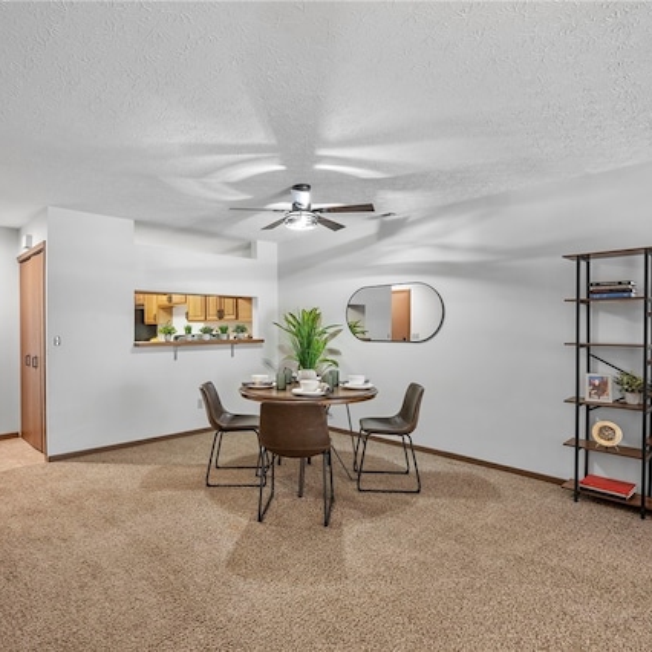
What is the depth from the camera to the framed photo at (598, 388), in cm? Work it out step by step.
Edge pixels: (597, 373), (597, 402)
Actual span parallel to the image plane ~ 21.2 cm
Span in pixels = 402 - 373 = 29 px
Focal length ~ 460 px
Distance from the camera = focal length * actual span / span in pixels = 460 * 21.2 / 29 = 336.3 cm
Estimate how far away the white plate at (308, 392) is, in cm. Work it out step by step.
Edge pixels: (291, 392), (325, 392)
Actual span parallel to the image plane ~ 25.7 cm
Span in pixels = 325 - 291 = 34 px
Distance from the camera = focal length * actual span / span in pixels = 460 * 25.7 / 34 = 347.7 cm
